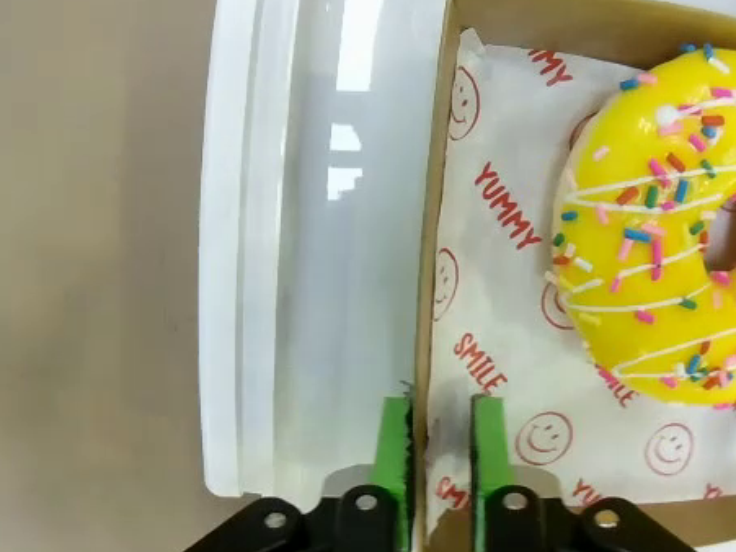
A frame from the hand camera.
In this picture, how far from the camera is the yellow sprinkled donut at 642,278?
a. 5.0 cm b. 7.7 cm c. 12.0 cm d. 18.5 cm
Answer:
c. 12.0 cm
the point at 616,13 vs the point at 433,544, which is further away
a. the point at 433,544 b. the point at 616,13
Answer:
a. the point at 433,544
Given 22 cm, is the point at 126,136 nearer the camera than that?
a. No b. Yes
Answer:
b. Yes
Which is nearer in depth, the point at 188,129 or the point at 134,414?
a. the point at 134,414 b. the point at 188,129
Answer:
b. the point at 188,129
